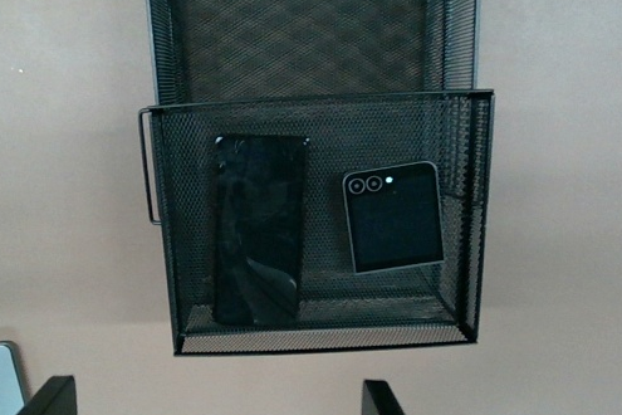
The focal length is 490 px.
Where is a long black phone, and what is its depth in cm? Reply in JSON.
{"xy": [259, 229], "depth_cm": 38.2}
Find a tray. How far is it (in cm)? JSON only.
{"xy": [316, 137], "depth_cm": 37.5}
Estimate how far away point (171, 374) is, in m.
0.574
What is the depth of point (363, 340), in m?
0.398
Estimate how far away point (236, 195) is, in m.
0.376
